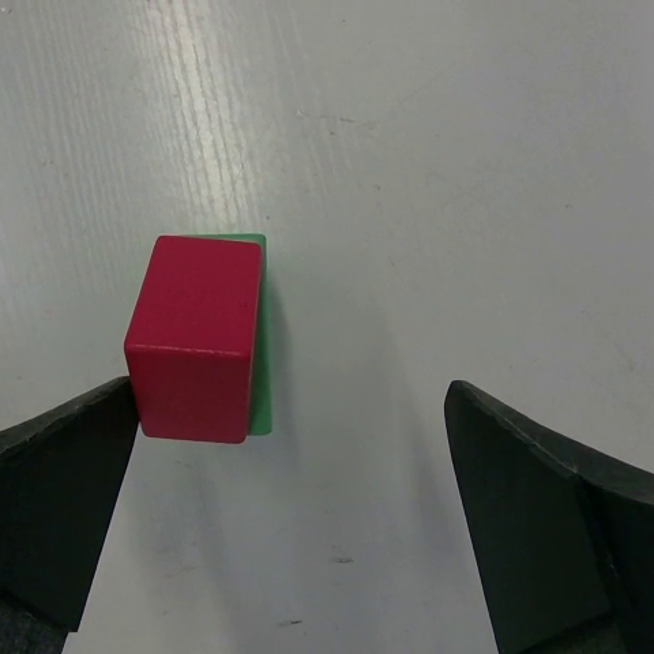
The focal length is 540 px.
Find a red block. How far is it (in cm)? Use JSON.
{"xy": [191, 337], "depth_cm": 12.9}
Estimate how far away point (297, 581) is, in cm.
23.6
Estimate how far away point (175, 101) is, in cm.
22.0
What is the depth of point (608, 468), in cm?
8.5
